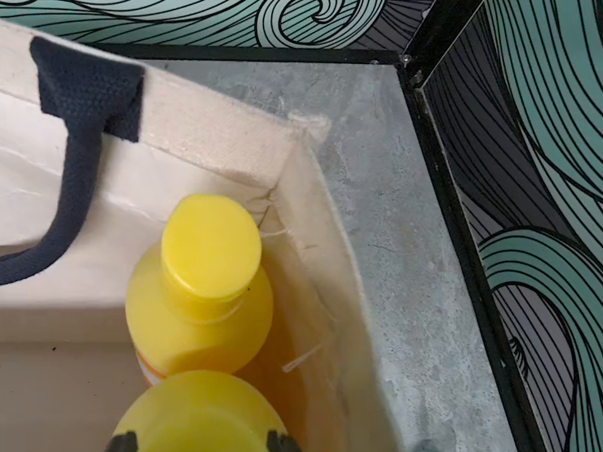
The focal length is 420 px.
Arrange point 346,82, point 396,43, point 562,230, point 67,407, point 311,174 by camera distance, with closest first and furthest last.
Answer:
point 311,174 < point 67,407 < point 562,230 < point 346,82 < point 396,43

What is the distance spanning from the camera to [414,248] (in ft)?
1.448

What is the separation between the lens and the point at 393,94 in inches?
20.22

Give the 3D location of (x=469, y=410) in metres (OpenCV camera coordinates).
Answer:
(0.127, 0.138, 0.388)

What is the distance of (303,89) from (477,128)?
0.619 ft

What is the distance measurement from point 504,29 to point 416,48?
10.6 cm

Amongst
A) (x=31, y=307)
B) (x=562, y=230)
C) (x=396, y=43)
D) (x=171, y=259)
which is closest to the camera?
(x=171, y=259)

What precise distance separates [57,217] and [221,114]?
83mm

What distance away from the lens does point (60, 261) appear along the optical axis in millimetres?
201

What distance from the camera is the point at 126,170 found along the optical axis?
14.8 centimetres

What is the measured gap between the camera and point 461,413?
385mm

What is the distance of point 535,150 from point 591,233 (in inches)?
3.29

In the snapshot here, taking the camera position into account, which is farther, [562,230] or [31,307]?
[562,230]

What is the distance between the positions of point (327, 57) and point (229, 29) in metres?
0.125

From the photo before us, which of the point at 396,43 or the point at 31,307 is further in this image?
the point at 396,43

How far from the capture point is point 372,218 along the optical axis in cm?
44.0

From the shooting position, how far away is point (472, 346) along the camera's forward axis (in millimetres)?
414

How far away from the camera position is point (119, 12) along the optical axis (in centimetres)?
43.7

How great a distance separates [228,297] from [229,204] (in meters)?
0.025

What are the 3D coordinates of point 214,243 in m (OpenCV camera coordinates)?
(-0.025, 0.004, 0.118)

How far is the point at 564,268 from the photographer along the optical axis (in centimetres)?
42.8

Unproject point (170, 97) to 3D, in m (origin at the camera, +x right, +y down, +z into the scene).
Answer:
(-0.042, -0.038, 0.128)

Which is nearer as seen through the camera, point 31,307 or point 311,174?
point 311,174
